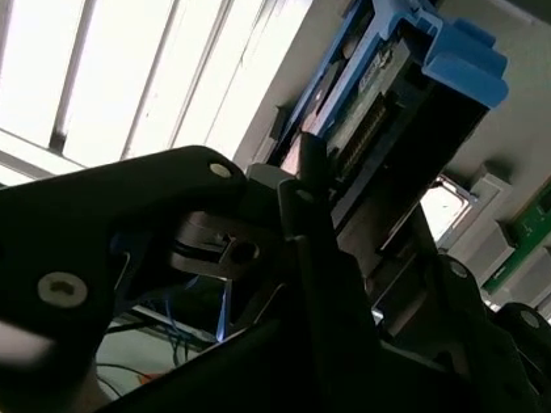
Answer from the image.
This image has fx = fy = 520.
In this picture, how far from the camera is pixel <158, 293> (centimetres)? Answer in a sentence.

Pixel <158, 293> appears at a camera distance of 10.6 centimetres.

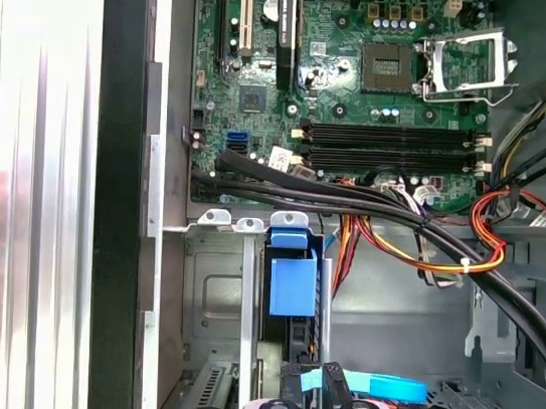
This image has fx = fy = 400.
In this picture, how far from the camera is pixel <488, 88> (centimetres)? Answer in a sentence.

Pixel <488, 88> appears at a camera distance of 31.3 centimetres.

